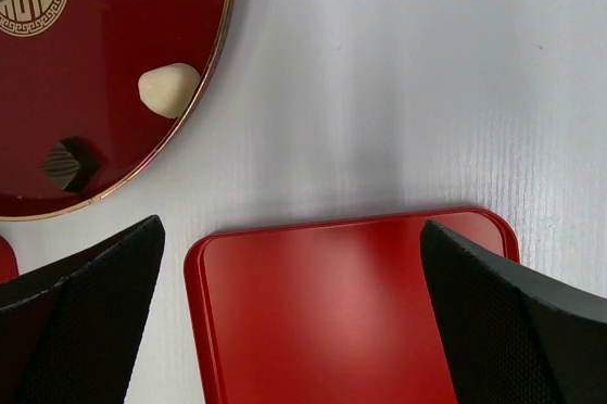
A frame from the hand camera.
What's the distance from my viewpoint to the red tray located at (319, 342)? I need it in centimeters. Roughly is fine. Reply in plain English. Looking through the camera, the red tray located at (319, 342) is about 25 centimeters away.
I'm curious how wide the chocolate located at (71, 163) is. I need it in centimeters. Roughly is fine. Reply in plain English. To grasp the chocolate located at (71, 163), the gripper must open about 3 centimeters.
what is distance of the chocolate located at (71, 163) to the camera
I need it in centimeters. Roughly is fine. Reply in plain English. In camera coordinates, the chocolate located at (71, 163) has a depth of 25 centimeters.
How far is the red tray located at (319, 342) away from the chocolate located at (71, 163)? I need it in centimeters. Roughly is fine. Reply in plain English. The distance separating the red tray located at (319, 342) and the chocolate located at (71, 163) is roughly 18 centimeters.
